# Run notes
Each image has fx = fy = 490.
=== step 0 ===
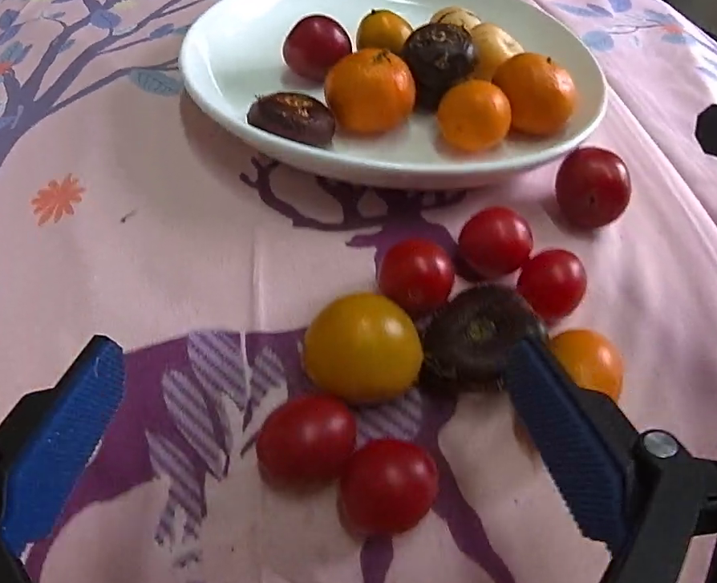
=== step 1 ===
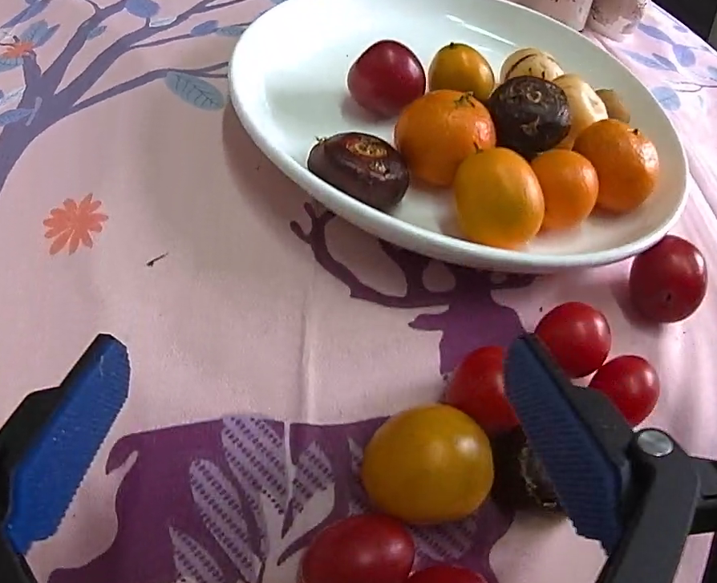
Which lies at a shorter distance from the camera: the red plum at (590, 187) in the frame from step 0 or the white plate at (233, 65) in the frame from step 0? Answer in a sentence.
Between the red plum at (590, 187) in the frame from step 0 and the white plate at (233, 65) in the frame from step 0, the one closer to the camera is the red plum.
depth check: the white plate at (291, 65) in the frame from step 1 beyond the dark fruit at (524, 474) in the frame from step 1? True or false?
True
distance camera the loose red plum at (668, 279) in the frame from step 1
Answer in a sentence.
Along the camera's viewing axis, the loose red plum at (668, 279) in the frame from step 1 is 7.2 inches out.
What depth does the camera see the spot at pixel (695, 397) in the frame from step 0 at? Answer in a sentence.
Seen from the camera, the spot at pixel (695, 397) in the frame from step 0 lies at a depth of 6.8 inches.
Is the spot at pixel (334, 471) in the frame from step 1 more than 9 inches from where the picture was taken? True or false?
False
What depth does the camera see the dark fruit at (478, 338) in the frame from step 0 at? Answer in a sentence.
The dark fruit at (478, 338) in the frame from step 0 is at a depth of 6.3 inches.
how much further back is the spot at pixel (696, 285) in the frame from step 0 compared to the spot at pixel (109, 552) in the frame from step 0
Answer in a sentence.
Subtracting the depth of the spot at pixel (109, 552) in the frame from step 0 from that of the spot at pixel (696, 285) in the frame from step 0 gives 2.9 inches.
